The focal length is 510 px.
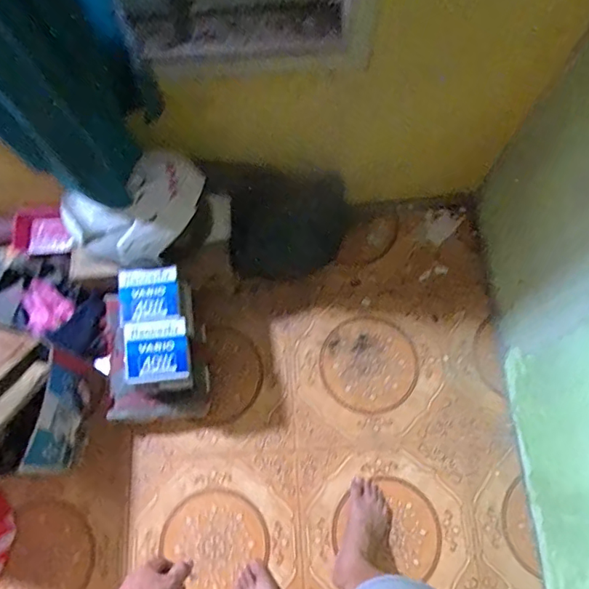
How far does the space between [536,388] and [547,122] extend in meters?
0.650

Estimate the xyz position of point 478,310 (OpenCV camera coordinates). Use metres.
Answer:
(0.482, 0.043, 1.341)

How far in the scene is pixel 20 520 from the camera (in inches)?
46.29

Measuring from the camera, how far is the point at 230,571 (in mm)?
1157

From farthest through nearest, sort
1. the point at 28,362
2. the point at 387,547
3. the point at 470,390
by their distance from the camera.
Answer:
the point at 470,390, the point at 387,547, the point at 28,362

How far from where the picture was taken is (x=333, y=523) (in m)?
1.189

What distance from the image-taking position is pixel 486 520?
1196 millimetres

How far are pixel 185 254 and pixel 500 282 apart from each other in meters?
0.803

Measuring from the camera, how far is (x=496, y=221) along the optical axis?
4.525ft

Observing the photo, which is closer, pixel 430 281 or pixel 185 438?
pixel 185 438

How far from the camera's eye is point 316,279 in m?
1.371

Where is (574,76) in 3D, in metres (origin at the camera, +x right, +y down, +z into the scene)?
(0.666, -0.517, 1.217)

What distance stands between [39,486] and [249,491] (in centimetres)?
48.1

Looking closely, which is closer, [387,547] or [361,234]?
[387,547]

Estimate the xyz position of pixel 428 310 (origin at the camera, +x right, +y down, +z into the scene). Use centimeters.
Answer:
(35.5, 4.1, 135.7)

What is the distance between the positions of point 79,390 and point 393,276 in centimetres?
83.7

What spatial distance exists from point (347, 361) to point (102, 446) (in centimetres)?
62.9

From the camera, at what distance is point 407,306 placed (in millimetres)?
1361

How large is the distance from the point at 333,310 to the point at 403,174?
405 mm

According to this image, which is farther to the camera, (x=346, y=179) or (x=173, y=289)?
(x=346, y=179)

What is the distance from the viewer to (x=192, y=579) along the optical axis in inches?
44.86

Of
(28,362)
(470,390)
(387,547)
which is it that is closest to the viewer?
(28,362)

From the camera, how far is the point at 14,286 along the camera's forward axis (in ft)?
4.371
